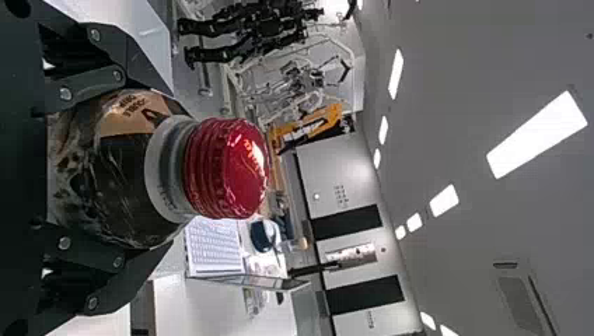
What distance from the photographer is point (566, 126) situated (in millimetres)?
2011

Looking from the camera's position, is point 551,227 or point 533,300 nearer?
point 551,227

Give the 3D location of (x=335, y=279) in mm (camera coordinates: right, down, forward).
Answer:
(1057, 3539, 9519)

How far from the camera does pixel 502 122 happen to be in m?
2.777

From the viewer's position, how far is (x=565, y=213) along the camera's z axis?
2.248 metres

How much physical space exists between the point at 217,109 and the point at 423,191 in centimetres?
409.7

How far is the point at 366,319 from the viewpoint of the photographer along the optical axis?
29.749ft

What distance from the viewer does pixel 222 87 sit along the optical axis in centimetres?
381.2

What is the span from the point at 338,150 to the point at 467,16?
7508mm

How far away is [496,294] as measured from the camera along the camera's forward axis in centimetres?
371.2

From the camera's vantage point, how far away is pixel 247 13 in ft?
6.975

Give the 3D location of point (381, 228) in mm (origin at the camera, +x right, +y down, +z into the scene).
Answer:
(2538, 1982, 9654)

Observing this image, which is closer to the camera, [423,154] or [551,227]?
[551,227]

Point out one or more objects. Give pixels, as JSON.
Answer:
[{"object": "red-capped bottle", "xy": [157, 171]}]

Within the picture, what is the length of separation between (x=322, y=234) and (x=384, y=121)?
4.368m

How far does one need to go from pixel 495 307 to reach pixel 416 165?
106.33 inches

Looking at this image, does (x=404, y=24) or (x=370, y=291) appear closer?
(x=404, y=24)

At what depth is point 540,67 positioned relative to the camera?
2.161 metres
